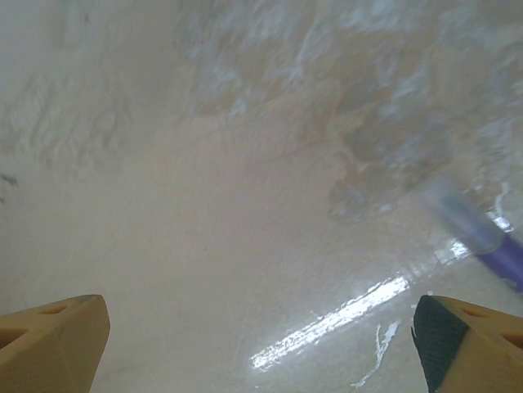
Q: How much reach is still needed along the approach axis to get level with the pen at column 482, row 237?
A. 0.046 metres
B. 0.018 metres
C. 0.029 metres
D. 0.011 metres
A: A
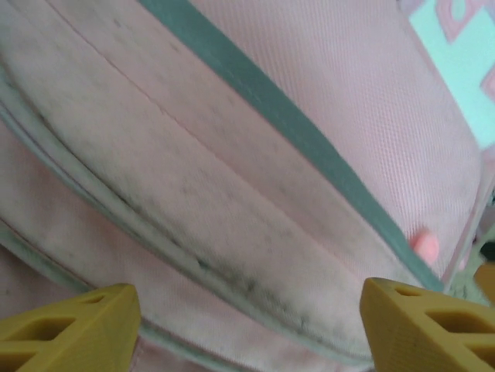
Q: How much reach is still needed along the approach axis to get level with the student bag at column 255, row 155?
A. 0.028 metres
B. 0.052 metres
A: A
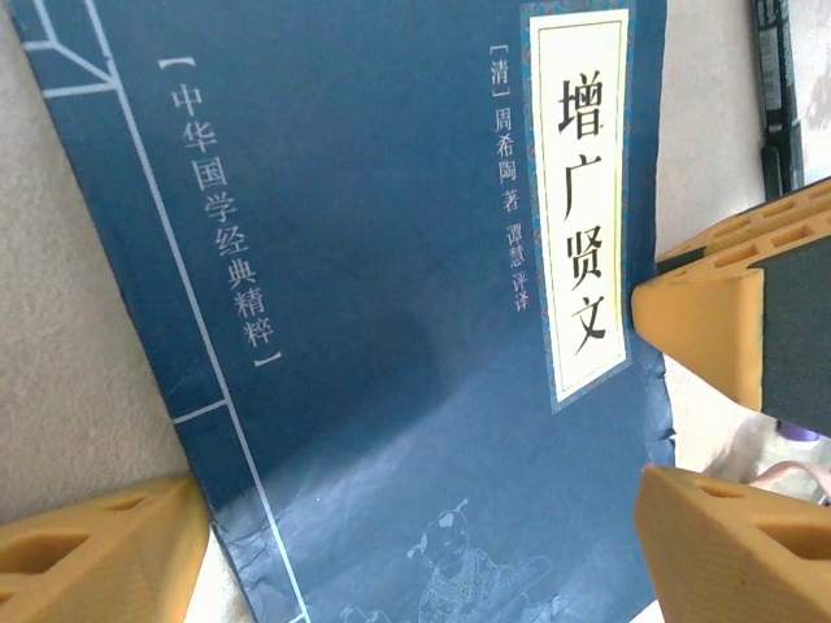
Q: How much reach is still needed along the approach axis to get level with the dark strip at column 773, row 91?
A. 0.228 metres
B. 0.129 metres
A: B
